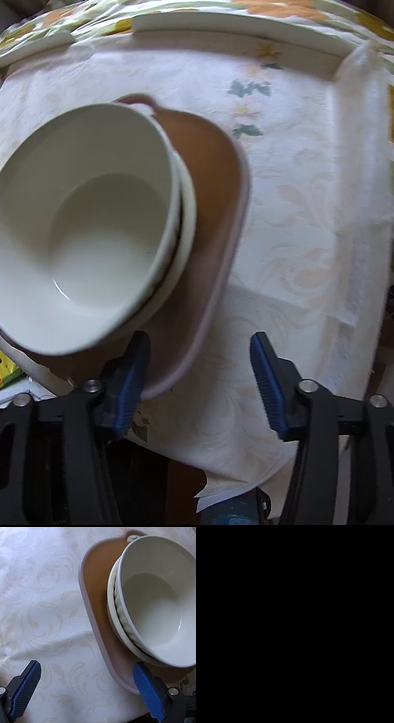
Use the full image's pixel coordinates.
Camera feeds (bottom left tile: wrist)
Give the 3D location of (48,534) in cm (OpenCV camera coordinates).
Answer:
(-7.1, -13.5, 16.8)

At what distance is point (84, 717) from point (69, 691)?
0.040 meters

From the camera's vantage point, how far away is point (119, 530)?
0.194 m

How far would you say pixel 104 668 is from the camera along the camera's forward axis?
15.6 centimetres

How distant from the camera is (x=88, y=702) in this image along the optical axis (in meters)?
0.147

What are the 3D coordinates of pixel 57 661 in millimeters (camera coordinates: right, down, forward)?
(-45, 41, 147)

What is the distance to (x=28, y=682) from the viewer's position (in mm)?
83

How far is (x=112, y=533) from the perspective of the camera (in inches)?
7.47

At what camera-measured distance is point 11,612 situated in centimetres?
14.4

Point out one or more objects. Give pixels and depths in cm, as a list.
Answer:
- bench (7,588): 14.7 cm
- stacked cream ceramic bowls (167,609): 15.1 cm
- brown rounded plastic tray (94,582): 11.1 cm

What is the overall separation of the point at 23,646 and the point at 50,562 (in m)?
0.111

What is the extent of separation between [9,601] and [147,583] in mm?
164

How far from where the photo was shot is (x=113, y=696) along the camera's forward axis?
0.153 metres

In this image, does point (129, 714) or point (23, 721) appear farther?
point (129, 714)

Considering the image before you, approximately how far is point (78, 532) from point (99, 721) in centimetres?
26.4

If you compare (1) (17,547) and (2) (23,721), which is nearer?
(2) (23,721)

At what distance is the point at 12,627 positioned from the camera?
142mm
